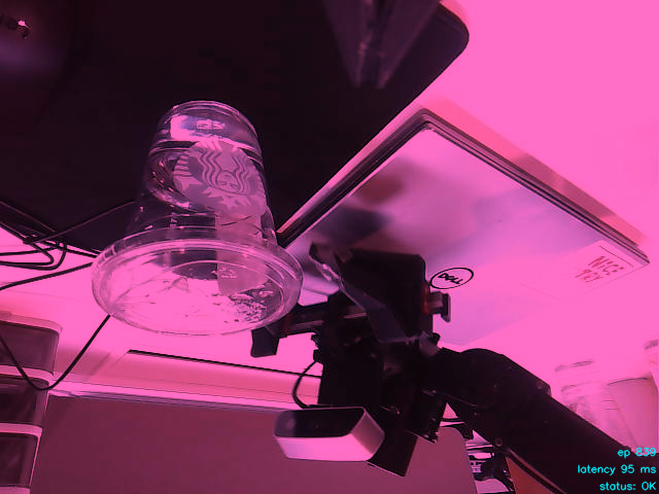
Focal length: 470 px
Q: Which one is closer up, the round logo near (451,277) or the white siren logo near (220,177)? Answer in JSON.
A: {"value": "white siren logo"}
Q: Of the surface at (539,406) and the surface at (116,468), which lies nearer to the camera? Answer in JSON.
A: {"value": "surface at (539,406)"}
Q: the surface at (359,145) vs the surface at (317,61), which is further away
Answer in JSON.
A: {"value": "surface at (359,145)"}
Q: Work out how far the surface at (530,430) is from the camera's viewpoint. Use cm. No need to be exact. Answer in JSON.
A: {"value_cm": 34}
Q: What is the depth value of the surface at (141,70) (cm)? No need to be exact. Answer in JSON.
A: {"value_cm": 23}
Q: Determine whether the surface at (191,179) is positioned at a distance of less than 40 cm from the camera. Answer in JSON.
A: {"value": true}
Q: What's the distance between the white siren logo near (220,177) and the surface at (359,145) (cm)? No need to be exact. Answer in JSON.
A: {"value_cm": 10}
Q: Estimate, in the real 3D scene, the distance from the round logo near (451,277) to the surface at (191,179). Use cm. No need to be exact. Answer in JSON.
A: {"value_cm": 28}
